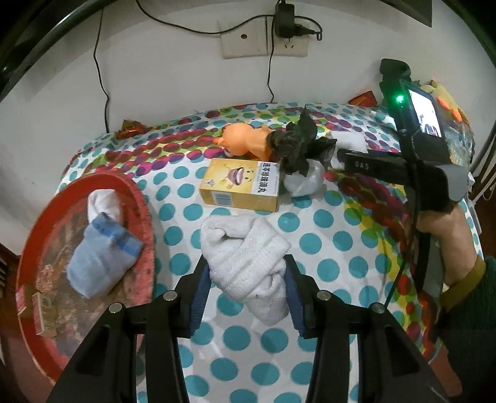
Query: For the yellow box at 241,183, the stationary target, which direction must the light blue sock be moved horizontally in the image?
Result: right
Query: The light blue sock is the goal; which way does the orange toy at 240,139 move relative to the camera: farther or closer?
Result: closer
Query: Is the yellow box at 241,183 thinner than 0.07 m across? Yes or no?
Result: yes
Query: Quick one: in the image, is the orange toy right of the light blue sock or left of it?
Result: right
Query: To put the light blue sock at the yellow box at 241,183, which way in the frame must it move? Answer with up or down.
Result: up
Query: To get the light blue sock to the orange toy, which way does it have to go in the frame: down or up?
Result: up
